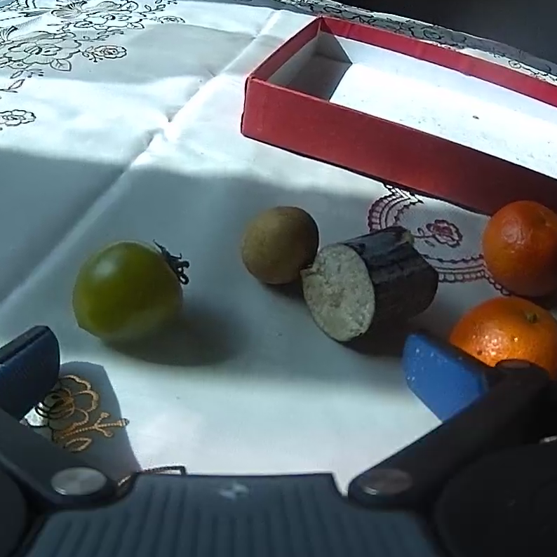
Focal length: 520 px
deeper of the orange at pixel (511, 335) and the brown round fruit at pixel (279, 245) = the brown round fruit
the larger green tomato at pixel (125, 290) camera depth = 15.3 cm
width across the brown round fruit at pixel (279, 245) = 2.8 cm
